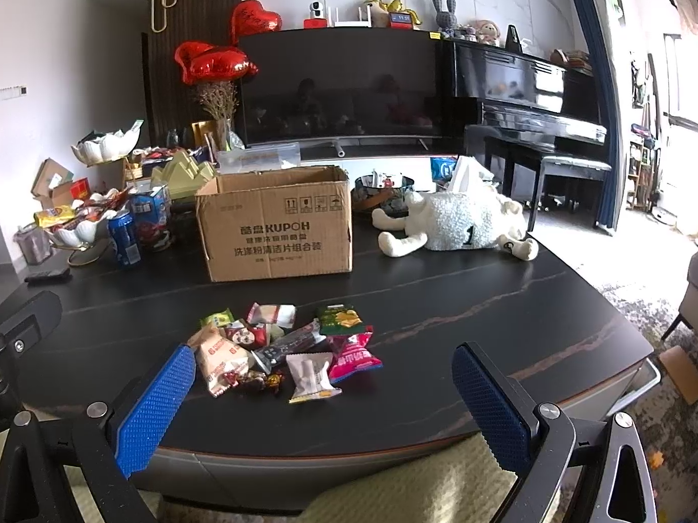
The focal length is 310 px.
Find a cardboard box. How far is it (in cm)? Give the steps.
Position in the image: (267, 224)
Edge pixels: (200, 230), (350, 217)
Size in the image = √((350 − 200)² + (230 − 217)²) = 151 px
True size ≈ 23.0 cm
Distance = focal length × true size / size in the image = 310 × 23.0 / 151 = 47.2 cm
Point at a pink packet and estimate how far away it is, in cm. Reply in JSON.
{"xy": [351, 359], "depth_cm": 30.9}
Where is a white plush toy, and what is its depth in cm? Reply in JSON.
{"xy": [477, 218], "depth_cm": 52.6}
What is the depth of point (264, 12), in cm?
143.4
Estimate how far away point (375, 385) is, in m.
0.305
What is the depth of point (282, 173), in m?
0.567
